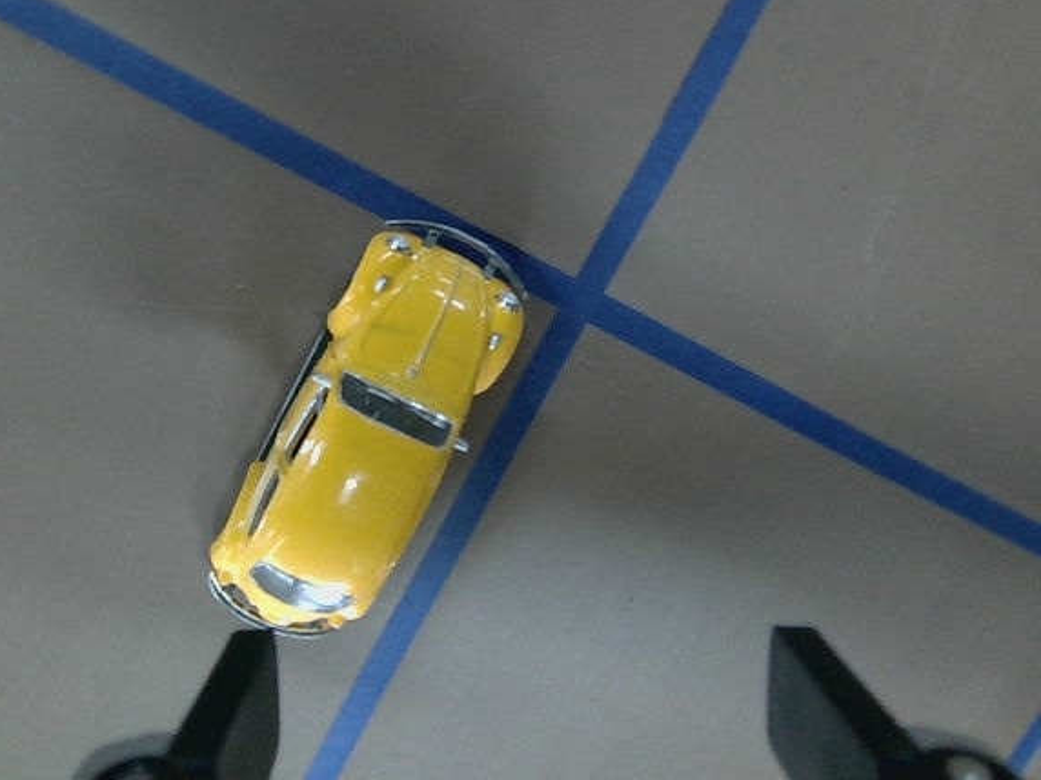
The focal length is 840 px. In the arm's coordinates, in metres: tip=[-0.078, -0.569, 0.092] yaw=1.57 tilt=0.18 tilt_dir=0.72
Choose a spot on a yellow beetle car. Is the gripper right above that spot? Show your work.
Yellow beetle car: pixel (424, 330)
Going straight down, the gripper lands at: (466, 460)
Gap right in the picture ≈ -0.014 m
Gap up in the picture ≈ 0.048 m
Picture right, in the arm's axes = (cos(yaw), sin(yaw)) = (cos(1.57), sin(1.57)) = (0.001, 1.000)
Picture up, in the arm's axes = (-sin(yaw), cos(yaw)) = (-1.000, 0.001)
Move = gap right · picture right + gap up · picture up = -0.014 · (0.001, 1.000) + 0.048 · (-1.000, 0.001) = (-0.048, -0.014) m
New position = tip + move = (-0.078, -0.569) + (-0.048, -0.014) = (-0.126, -0.583) m
Distance to move = √((-0.048)² + (-0.014)²) = 0.050 m
Lined up (within 0.02 m)? 0.050 ≥ 0.02, so no
